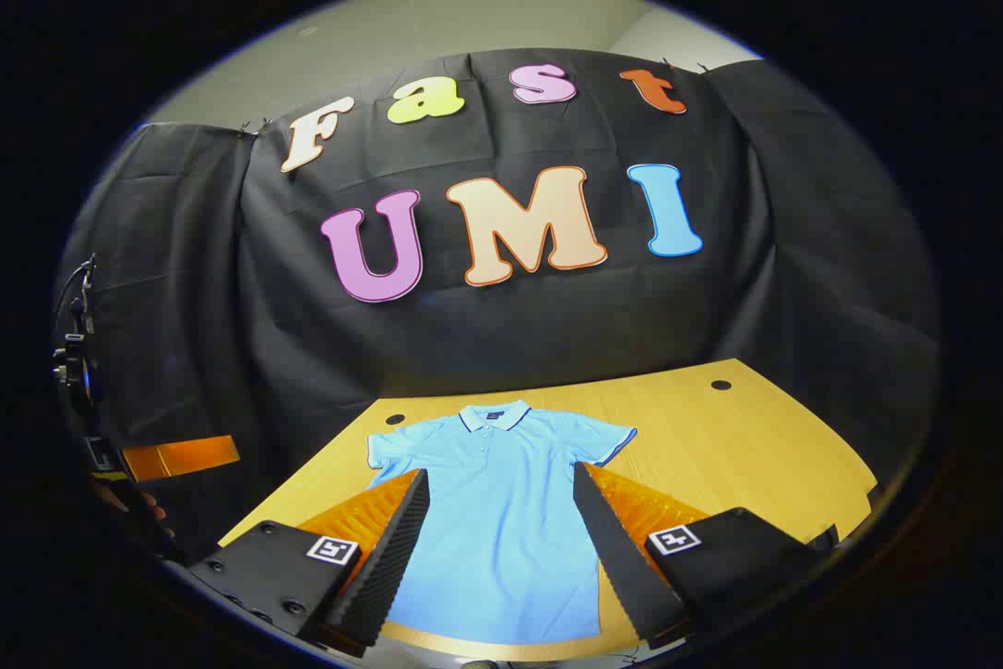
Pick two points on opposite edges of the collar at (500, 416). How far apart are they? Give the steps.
Actual span ≈ 15.1 cm
Opposite edges: (462, 420), (524, 414)
Span in pixels = √((524 - 462)² + (420 - 414)²) = 62 px
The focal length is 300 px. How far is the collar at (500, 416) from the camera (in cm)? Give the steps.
Depth = focal length × actual span / span in pixels = 300 × 15.1 / 62 = 73.1 cm
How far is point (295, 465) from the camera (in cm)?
79.3
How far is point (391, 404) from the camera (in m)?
0.83
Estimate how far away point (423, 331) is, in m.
0.79
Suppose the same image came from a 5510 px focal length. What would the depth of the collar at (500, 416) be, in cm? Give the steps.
Depth = focal length × actual span / span in pixels = 5510 × 15.1 / 62 = 1342.0 cm
